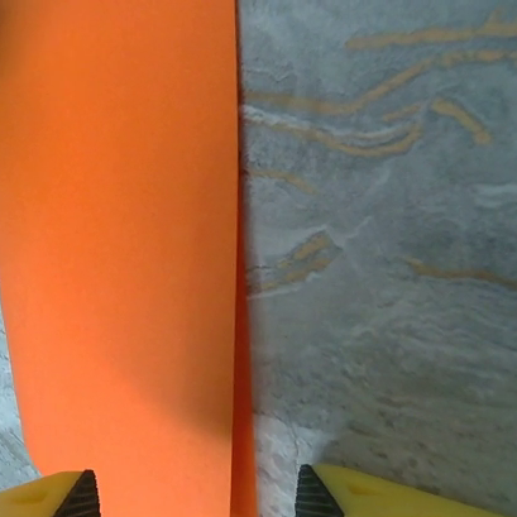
Right now, the orange paper near column 105, row 106 is 8.0 cm from the gripper tips.
